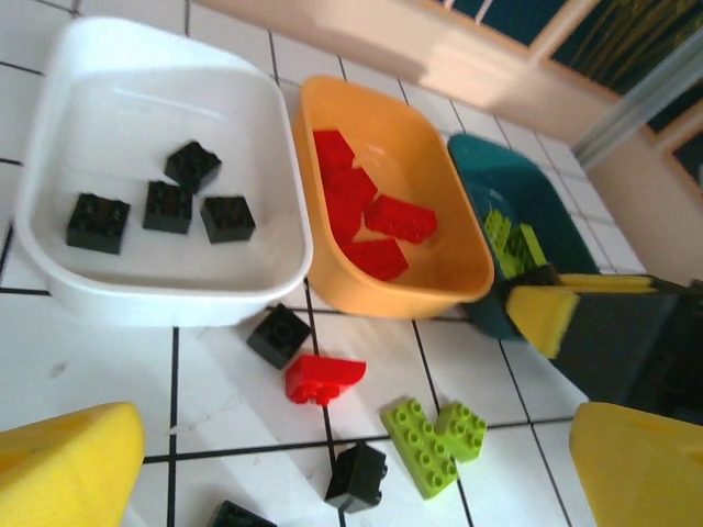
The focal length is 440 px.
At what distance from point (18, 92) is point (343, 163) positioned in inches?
10.36

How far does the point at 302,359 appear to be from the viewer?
0.281 metres

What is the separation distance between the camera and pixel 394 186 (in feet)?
1.572

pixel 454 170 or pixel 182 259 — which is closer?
pixel 182 259

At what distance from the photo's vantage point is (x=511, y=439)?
0.363 metres

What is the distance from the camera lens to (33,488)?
6.4 centimetres

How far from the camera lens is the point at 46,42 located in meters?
0.367

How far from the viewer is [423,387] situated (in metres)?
0.352

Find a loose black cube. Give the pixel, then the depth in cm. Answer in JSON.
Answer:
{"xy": [278, 333], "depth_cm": 29.5}

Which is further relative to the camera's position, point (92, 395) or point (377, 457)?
point (377, 457)

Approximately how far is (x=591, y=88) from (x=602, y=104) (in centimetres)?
5.6

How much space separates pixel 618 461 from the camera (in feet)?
0.258

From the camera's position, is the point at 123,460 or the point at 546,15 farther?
the point at 546,15

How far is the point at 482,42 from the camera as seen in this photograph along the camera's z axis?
2.060ft

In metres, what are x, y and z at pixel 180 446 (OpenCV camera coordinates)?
(-0.097, 0.104, 0.248)

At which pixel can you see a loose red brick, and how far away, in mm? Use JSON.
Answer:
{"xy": [322, 377], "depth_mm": 279}

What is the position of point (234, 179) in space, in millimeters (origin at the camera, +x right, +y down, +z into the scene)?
(-99, -75, 376)

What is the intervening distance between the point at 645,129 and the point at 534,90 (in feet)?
0.769

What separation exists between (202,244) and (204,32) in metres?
0.295
